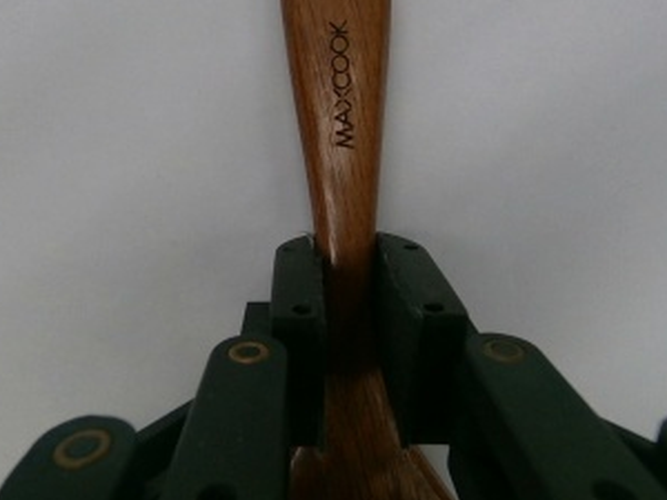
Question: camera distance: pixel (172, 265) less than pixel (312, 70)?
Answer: no

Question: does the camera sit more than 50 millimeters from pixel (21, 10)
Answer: yes

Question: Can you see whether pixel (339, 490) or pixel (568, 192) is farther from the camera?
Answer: pixel (568, 192)

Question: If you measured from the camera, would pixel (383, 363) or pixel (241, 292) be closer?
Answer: pixel (383, 363)

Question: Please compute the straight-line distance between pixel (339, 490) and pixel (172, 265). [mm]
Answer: 58

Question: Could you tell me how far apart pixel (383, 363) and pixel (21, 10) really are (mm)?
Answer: 110

